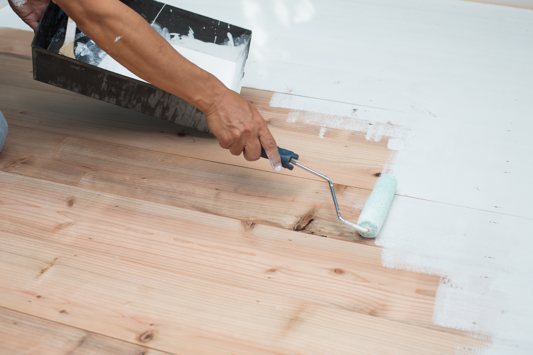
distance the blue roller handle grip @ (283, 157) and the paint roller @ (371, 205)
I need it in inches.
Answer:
6.1 inches
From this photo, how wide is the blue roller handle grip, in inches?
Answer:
1.1 inches
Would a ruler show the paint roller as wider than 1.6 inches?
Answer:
yes
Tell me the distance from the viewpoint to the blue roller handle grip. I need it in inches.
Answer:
33.4 inches
